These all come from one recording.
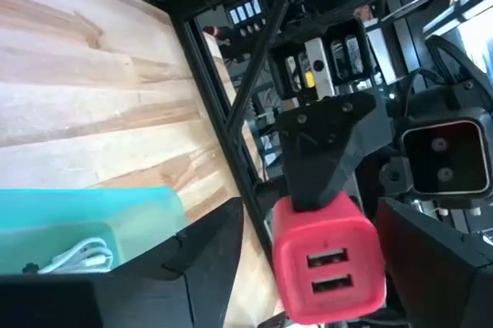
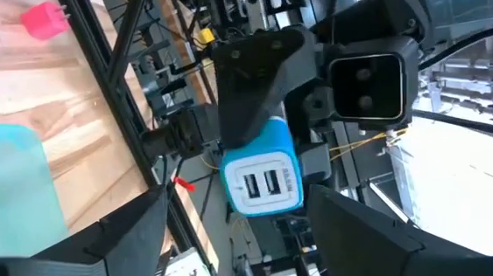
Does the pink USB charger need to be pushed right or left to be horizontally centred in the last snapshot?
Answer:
right
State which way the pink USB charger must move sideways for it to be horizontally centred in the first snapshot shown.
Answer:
left
